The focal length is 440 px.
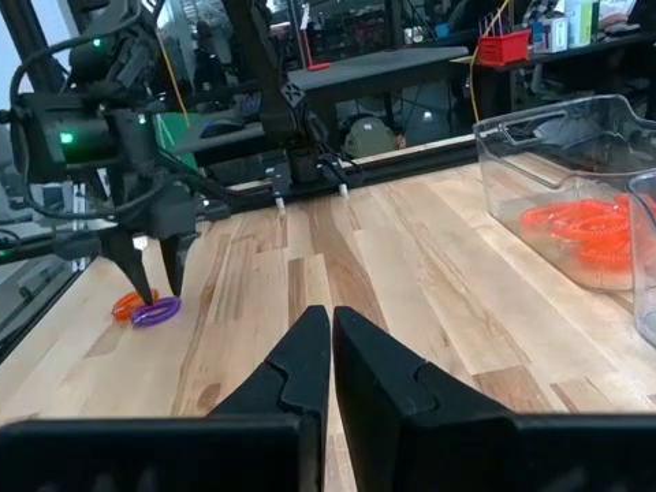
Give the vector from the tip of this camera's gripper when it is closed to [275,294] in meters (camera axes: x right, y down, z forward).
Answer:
(-0.058, 0.033, 0.365)

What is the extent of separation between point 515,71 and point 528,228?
80.36 inches

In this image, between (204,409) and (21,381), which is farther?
(21,381)

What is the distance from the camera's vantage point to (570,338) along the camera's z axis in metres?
0.338

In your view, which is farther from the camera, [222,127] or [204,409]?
[222,127]

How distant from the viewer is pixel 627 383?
292 millimetres

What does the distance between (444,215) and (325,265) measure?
177mm

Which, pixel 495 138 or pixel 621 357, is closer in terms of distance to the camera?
pixel 621 357

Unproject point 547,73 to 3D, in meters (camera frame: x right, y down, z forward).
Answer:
(1.123, -0.891, 2.385)

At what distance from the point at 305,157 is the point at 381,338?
66.4 cm

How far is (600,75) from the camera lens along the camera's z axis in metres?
2.408

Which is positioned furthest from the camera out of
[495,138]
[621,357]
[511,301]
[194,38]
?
[194,38]

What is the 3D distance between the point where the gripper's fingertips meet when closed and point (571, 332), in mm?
296

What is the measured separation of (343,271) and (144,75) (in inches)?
11.23

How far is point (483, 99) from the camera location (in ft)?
7.695

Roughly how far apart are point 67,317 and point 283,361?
1.778ft

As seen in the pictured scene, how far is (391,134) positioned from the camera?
2974 mm

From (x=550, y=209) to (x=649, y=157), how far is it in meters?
0.141

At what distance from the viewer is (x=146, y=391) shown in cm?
36.1

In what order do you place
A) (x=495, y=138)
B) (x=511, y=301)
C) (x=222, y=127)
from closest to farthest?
(x=511, y=301) → (x=495, y=138) → (x=222, y=127)

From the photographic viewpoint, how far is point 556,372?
1.016 ft

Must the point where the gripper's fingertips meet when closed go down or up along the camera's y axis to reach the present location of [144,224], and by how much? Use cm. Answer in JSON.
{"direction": "up", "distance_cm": 4.0}

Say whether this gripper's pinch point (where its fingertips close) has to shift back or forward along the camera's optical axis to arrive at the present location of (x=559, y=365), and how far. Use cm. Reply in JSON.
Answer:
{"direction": "forward", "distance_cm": 20.5}

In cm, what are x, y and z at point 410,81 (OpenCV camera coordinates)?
(21.5, -43.4, 119.3)

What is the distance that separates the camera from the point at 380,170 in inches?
30.25

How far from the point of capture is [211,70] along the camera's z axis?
3236 mm

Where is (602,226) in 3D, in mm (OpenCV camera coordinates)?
(242, -18, 414)
